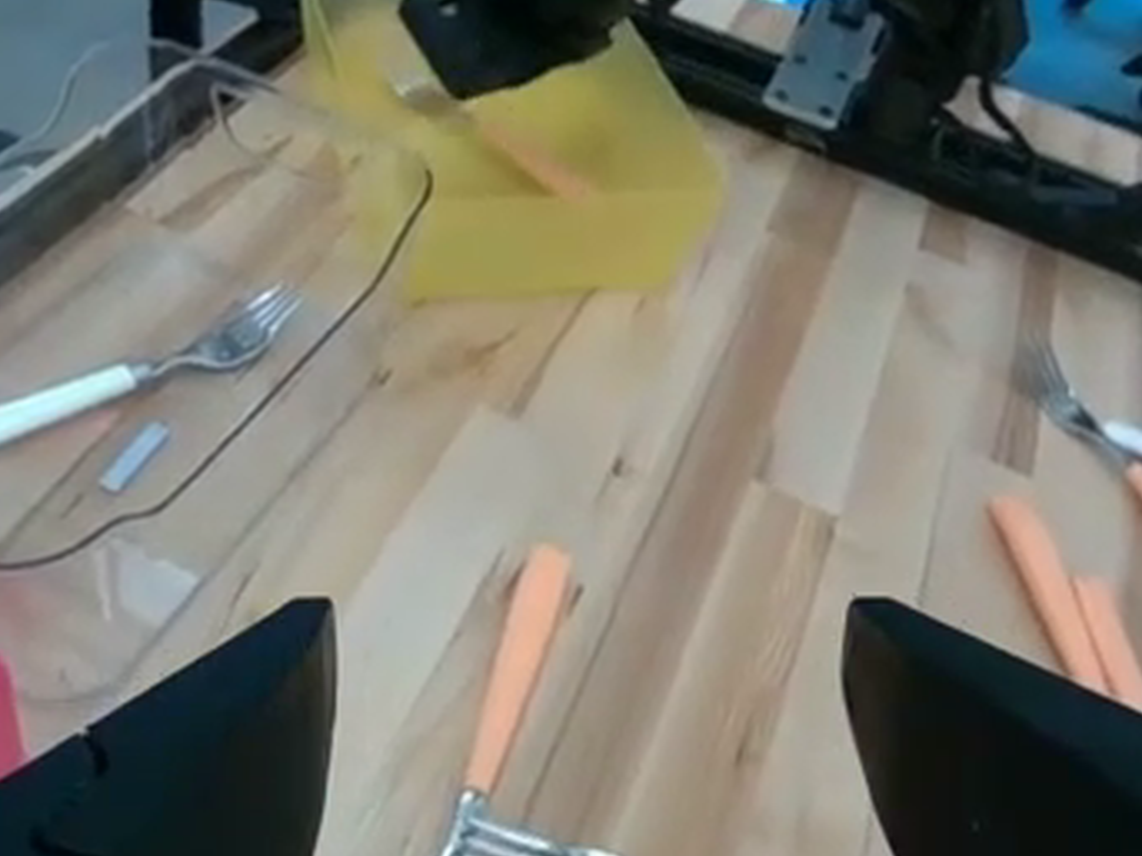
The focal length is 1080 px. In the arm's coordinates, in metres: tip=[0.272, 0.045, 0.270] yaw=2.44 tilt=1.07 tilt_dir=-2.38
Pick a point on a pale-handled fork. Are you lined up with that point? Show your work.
Pale-handled fork: at (101, 394)
Going straight down, the gripper lands: below the image
Error right in the image ~ -0.133 m
Error up in the image ~ 0.271 m
Image right, in the arm's axes = (cos(yaw), sin(yaw)) = (cos(2.44), sin(2.44)) = (-0.764, 0.645)
Image up, in the arm's axes = (-sin(yaw), cos(yaw)) = (-0.645, -0.764)
Move = error right * image right + error up * image up = -0.133 * (-0.764, 0.645) + 0.271 * (-0.645, -0.764) = (-0.073, -0.293) m
Goal = tip + move = (0.272, 0.045) + (-0.073, -0.293) = (0.199, -0.248) m
Distance to move = sqrt((-0.073)**2 + (-0.293)**2) = 0.302 m
Lined up (within 0.02 m)? 0.302 >= 0.02, so no
